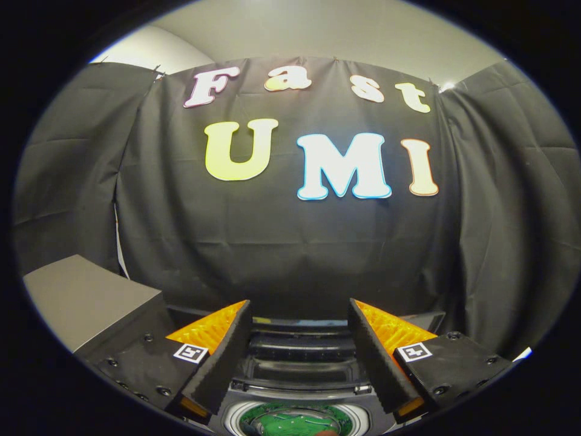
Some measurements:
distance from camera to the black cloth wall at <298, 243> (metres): 0.749
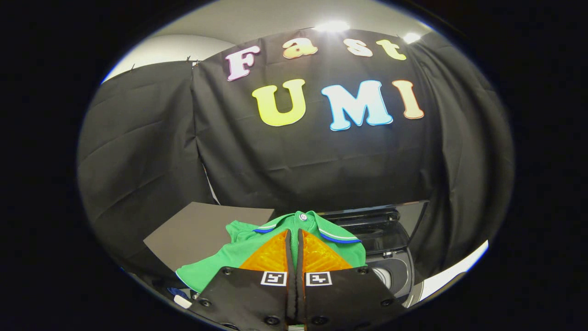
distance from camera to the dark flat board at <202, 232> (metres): 0.300
